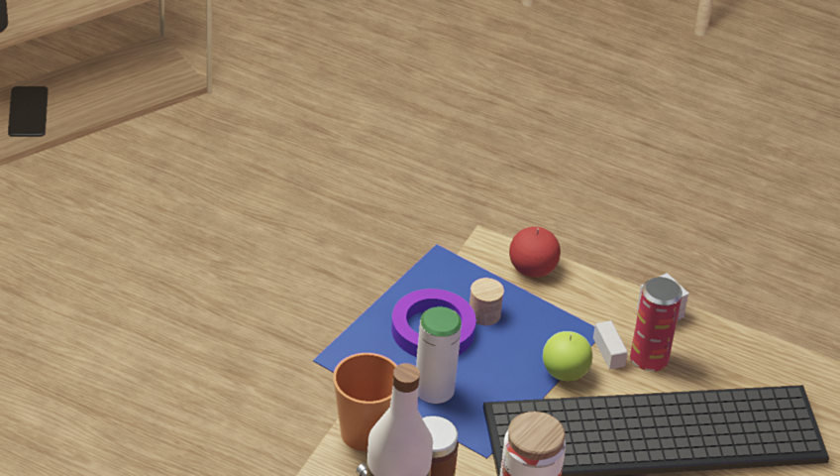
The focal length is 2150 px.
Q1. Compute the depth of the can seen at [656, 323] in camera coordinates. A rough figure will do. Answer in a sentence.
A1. The camera's distance to the can seen at [656, 323] comes out to 2.8 meters.

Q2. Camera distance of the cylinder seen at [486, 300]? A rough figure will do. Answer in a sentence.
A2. From the viewpoint of this photo, the cylinder seen at [486, 300] is 2.9 meters away.

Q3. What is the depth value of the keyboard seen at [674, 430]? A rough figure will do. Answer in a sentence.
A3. The depth at the keyboard seen at [674, 430] is 2.8 meters.

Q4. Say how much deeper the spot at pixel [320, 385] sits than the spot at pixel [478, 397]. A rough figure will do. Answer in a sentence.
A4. The depth gap between the spot at pixel [478, 397] and the farther spot at pixel [320, 385] is 1.0 meters.

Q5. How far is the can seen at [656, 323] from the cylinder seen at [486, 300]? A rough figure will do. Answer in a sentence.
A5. The can seen at [656, 323] and the cylinder seen at [486, 300] are 0.2 meters apart.

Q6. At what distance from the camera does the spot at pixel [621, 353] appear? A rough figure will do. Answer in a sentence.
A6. Looking through the camera, the spot at pixel [621, 353] is about 2.9 meters away.

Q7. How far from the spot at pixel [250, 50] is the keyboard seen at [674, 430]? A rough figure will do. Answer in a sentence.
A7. As the crow flies, the keyboard seen at [674, 430] to the spot at pixel [250, 50] is 2.0 meters.

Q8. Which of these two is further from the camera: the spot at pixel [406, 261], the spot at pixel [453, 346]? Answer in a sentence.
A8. Between the spot at pixel [406, 261] and the spot at pixel [453, 346], the one lying at greater depth is the spot at pixel [406, 261].

